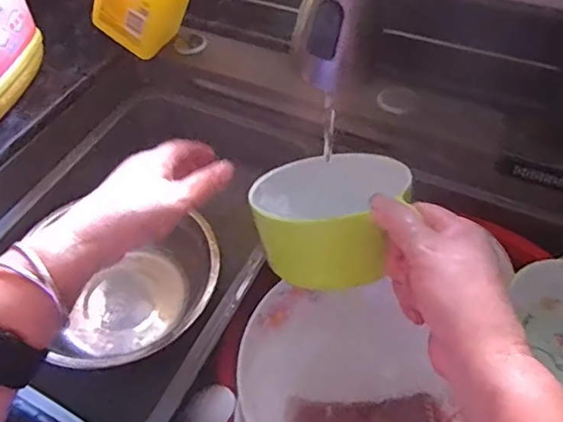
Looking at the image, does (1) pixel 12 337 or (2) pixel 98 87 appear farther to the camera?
(2) pixel 98 87

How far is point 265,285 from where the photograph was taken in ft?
1.538

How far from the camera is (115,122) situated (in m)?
0.591

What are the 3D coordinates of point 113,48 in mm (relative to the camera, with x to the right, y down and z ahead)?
(-183, -178, 563)

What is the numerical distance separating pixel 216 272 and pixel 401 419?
0.194 metres

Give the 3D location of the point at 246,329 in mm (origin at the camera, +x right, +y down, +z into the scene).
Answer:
(-30, 94, 460)

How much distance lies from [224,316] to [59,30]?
0.387 metres

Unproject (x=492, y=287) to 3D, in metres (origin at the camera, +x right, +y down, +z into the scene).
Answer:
(0.109, 0.038, 0.291)

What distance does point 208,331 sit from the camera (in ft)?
1.465

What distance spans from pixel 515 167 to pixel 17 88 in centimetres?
46.4

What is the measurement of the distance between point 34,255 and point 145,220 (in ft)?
0.212

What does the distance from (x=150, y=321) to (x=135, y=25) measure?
29.7 cm

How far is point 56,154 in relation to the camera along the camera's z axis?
54.3 cm

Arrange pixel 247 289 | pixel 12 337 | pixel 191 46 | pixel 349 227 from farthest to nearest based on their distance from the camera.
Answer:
1. pixel 191 46
2. pixel 247 289
3. pixel 349 227
4. pixel 12 337

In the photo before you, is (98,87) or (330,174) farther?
(98,87)

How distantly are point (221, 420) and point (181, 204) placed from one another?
0.613ft

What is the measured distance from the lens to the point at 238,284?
46.8 cm

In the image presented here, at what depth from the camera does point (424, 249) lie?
0.996 ft

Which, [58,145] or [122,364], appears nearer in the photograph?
[122,364]

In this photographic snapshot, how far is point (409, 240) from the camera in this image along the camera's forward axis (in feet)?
1.026

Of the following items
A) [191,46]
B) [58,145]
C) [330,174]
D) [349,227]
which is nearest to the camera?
[349,227]

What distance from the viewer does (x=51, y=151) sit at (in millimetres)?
536

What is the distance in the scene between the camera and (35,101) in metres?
0.522
